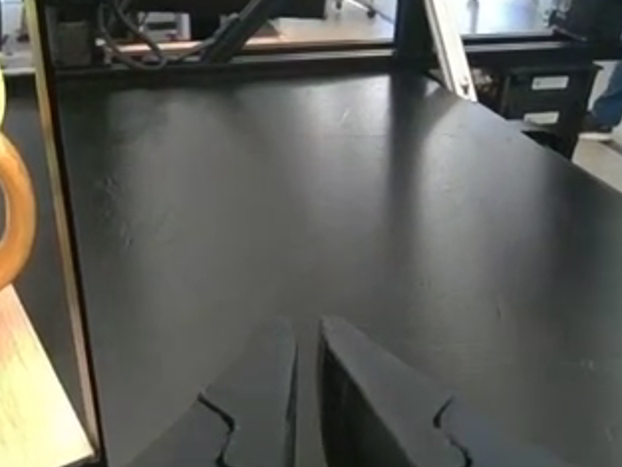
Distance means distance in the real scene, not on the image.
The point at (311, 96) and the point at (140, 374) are 39.5 centimetres apart.
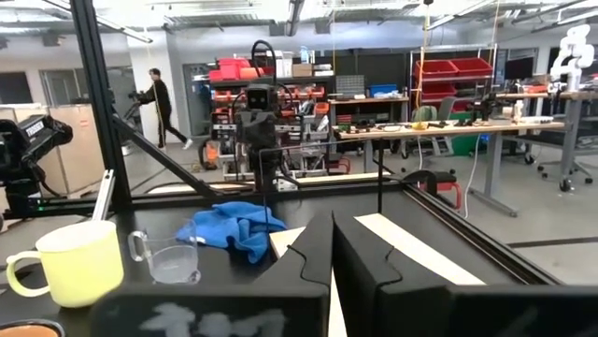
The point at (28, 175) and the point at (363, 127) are 223.5 centimetres apart.
